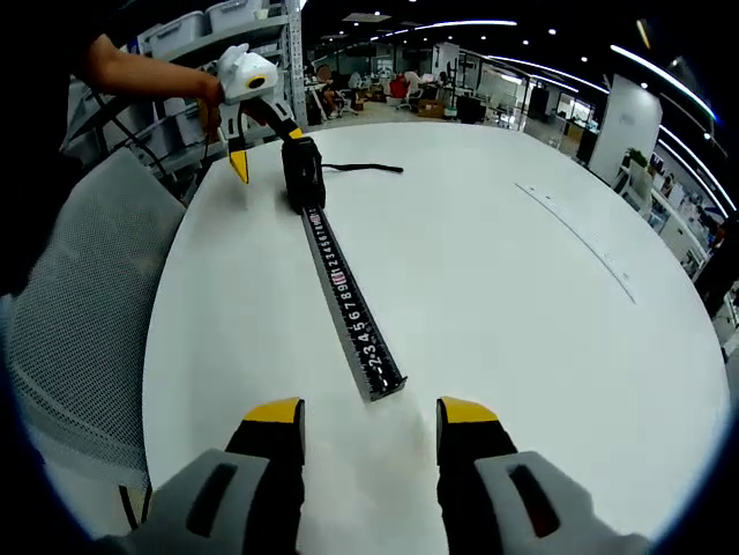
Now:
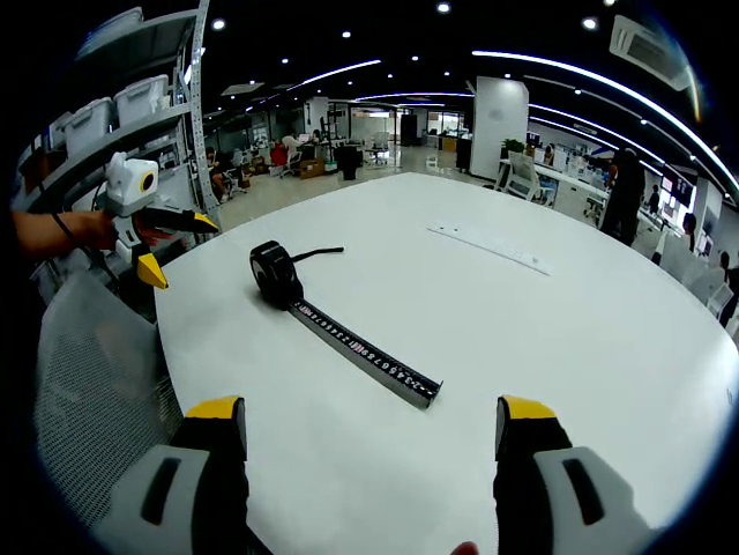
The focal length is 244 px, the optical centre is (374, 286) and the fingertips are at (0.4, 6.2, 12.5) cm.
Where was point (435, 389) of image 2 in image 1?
[394, 383]
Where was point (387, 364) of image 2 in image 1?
[357, 315]
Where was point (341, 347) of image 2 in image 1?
[321, 270]
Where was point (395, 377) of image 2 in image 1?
[354, 337]
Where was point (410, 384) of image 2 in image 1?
[367, 357]
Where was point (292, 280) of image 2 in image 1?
[315, 181]
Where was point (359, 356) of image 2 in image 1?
[332, 290]
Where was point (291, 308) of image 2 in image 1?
[303, 212]
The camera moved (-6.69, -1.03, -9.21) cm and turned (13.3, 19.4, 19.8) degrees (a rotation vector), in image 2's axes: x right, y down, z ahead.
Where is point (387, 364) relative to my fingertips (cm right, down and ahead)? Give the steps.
Match in image 1: (357, 315)
Lens distortion: small
Corrected for the turn = (357, 315) rotated by (-13.3, -19.4, -19.8) degrees = (290, 400)
Parallax in x = 290 - 387 = -97 px
Pixels from centre = 290 - 374 = -84 px
Depth = (focal length * move right - pixels from centre * move ahead) / parallax = (244 * (-6.69) - (-84) * (-9.21)) / (-97) = (-1632.36 - 773.64) / (-97) = -2406 / (-97) = 24.8 cm
Right of the camera: about 1.4 cm
Down from the camera: about 8.2 cm
From the fingertips = (right, down, depth) - fingertips = (1.4, 8.2, 24.8) - (0.4, 6.2, 12.5) = (1.0, 2.0, 12.3) cm
Between the fingers? no
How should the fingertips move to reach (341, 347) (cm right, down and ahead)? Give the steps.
Match in image 1: (321, 270)
Lens distortion: small
Corrected for the turn = (321, 270) rotated by (-13.3, -19.4, -19.8) degrees = (230, 367)
Parallax in x = 230 - 341 = -111 px
Pixels from centre = 230 - 374 = -144 px
Depth = (focal length * move right - pixels from centre * move ahead) / parallax = (244 * (-6.69) - (-144) * (-9.21)) / (-111) = (-1632.36 - 1326.24) / (-111) = -2958.6 / (-111) = 26.7 cm
Right of the camera: about -3.7 cm
Down from the camera: about 6.9 cm
From the fingertips = (right, down, depth) - fingertips = (-3.7, 6.9, 26.7) - (0.4, 6.2, 12.5) = (-4.1, 0.7, 14.2) cm
Between the fingers? no
